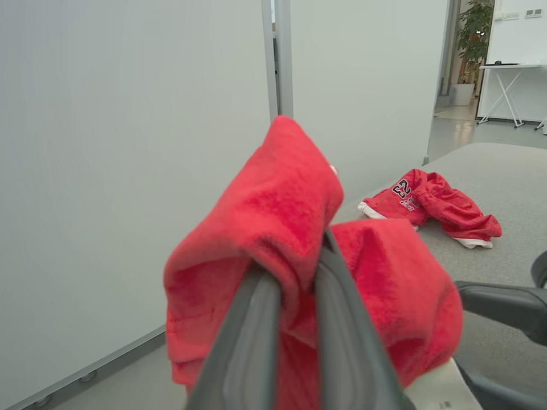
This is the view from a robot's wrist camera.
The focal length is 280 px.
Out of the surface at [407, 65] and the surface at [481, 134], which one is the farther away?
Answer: the surface at [481, 134]
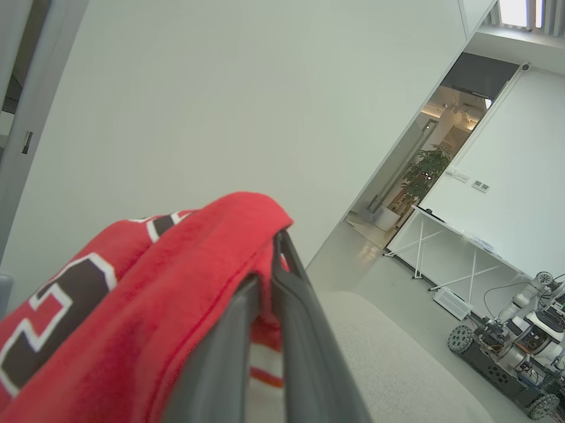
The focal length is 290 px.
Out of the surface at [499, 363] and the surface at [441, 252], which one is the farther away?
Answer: the surface at [441, 252]
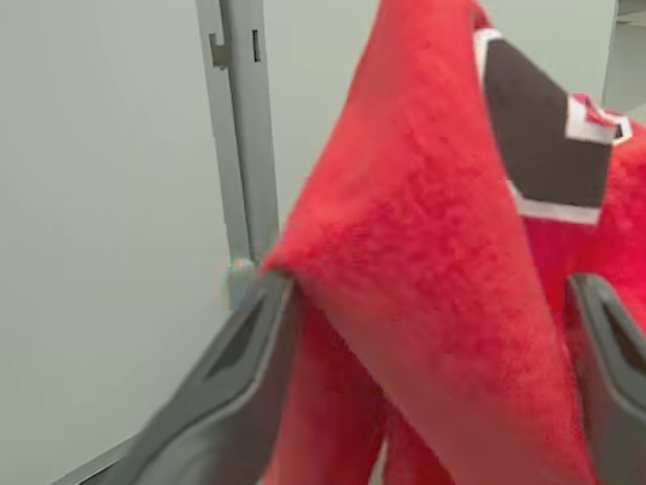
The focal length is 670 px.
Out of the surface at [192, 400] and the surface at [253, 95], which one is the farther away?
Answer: the surface at [253, 95]
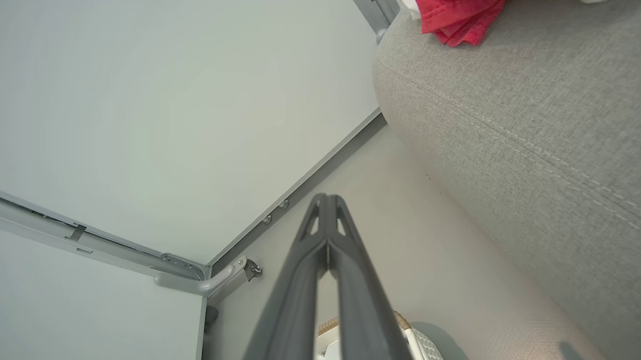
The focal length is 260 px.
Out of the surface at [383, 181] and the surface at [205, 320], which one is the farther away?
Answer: the surface at [205, 320]
